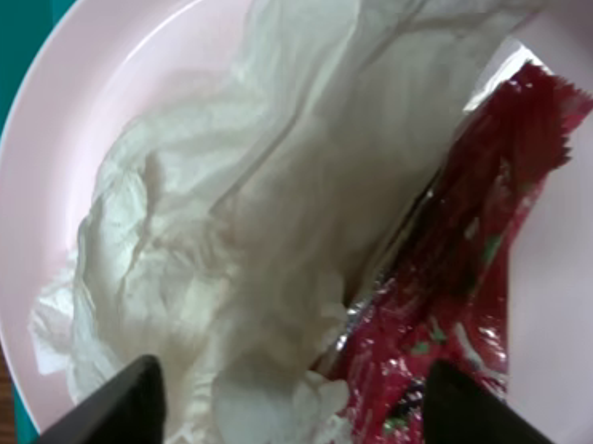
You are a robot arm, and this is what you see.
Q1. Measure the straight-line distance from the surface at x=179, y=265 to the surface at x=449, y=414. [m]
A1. 0.055

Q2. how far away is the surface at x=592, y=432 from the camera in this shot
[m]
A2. 0.134

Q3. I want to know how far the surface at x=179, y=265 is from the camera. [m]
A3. 0.102

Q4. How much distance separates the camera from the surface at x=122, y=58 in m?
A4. 0.147

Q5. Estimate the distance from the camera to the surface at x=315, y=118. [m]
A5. 0.099

